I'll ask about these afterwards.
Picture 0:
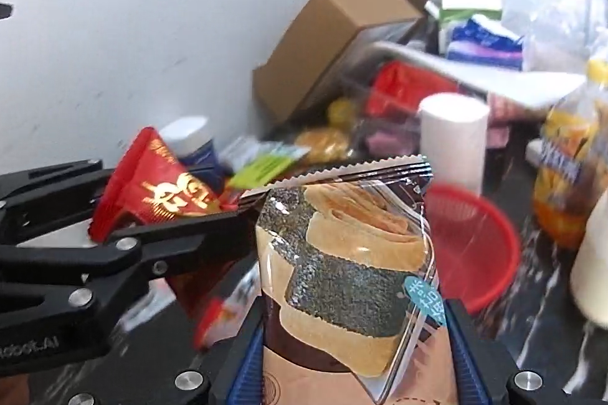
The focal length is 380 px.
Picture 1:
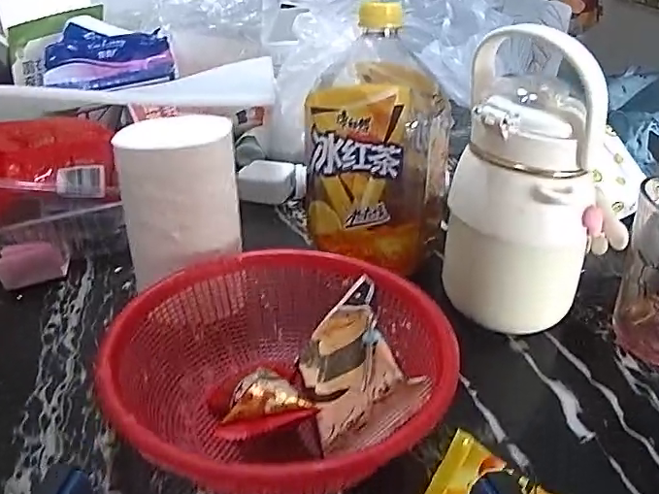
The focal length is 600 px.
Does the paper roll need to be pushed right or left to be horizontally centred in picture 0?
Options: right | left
left
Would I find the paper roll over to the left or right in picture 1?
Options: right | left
left
